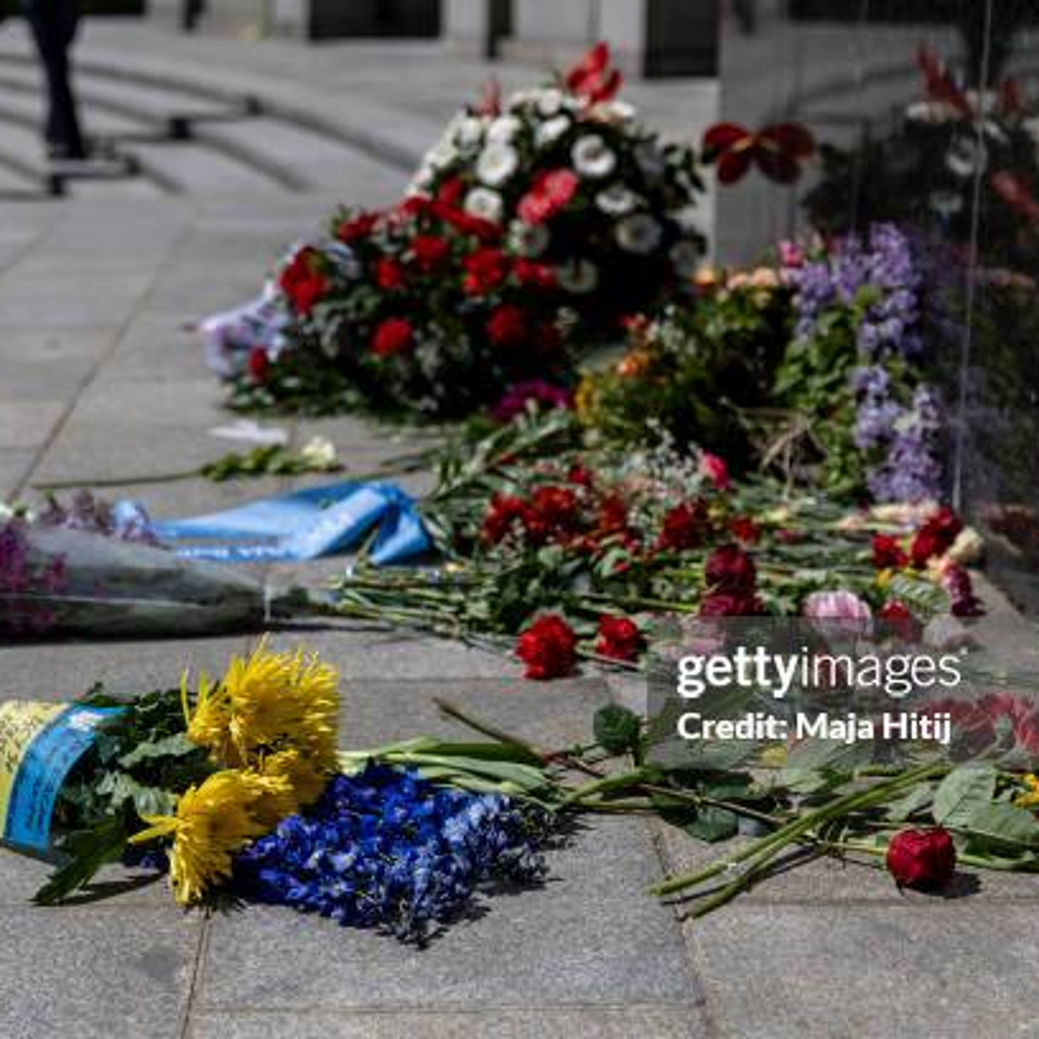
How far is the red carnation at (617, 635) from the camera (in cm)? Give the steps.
Opposite edges: (595, 643), (646, 643)
Actual span ≈ 10.5 cm
Span in the image = 646 − 595 = 51 px
Focal length ≈ 2070 px
Depth = focal length × actual span ÷ span in the image = 2070 × 10.5 ÷ 51 = 426.2 cm
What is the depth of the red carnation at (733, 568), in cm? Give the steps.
Opposite edges: (704, 570), (756, 570)
Actual span ≈ 10.8 cm
Span in the image = 756 − 704 = 52 px
Depth = focal length × actual span ÷ span in the image = 2070 × 10.8 ÷ 52 = 429.9 cm
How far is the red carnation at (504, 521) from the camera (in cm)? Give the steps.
Opposite edges: (513, 494), (490, 544)
Actual span ≈ 13.1 cm
Span in the image = √((513 − 490)² + (544 − 494)²) = 55 px
Depth = focal length × actual span ÷ span in the image = 2070 × 13.1 ÷ 55 = 493.0 cm
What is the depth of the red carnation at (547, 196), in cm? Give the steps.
Opposite edges: (521, 220), (573, 172)
Actual span ≈ 24.9 cm
Span in the image = √((573 − 521)² + (220 − 172)²) = 71 px
Depth = focal length × actual span ÷ span in the image = 2070 × 24.9 ÷ 71 = 726.0 cm
